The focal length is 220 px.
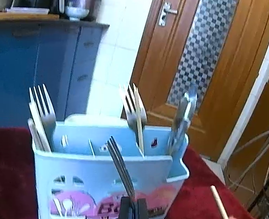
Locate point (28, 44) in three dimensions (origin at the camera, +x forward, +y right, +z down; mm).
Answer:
(763, -416, -275)

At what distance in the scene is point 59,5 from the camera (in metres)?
1.029

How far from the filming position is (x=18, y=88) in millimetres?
793

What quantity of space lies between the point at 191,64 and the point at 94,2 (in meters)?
0.804

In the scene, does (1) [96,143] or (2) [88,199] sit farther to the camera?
(1) [96,143]

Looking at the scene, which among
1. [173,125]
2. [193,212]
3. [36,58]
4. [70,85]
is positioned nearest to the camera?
[173,125]

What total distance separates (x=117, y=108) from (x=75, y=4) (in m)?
0.875

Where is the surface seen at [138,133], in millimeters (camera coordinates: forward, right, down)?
(266, 5, 30)

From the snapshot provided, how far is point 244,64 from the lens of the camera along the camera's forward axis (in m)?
1.417

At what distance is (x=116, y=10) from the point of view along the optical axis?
1.489 metres

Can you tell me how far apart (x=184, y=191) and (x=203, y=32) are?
51.92 inches

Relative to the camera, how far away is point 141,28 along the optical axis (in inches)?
59.08

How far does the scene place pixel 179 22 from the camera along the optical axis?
1.430 metres

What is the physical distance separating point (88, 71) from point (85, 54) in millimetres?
199

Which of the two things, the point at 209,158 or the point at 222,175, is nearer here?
the point at 222,175

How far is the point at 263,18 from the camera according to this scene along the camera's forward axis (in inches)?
50.10

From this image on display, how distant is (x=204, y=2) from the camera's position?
1.353m

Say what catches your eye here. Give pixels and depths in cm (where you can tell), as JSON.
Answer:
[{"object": "wooden door", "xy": [207, 31], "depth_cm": 141.5}, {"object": "metal fork", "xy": [122, 170]}, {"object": "light blue utensil box", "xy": [109, 185], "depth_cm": 21.5}]
